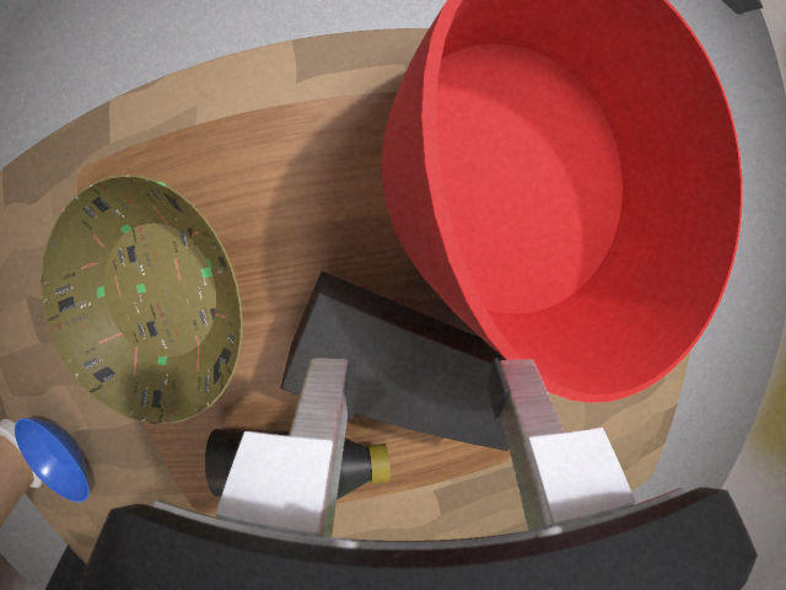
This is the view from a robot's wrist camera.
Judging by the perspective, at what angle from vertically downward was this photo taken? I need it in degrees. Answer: 18
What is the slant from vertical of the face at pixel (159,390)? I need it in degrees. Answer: 35
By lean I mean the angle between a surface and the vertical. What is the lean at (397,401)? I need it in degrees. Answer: 90
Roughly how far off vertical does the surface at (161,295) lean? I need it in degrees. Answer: 90
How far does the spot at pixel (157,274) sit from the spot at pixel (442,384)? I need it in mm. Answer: 198
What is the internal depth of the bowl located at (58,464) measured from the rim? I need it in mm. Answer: 27
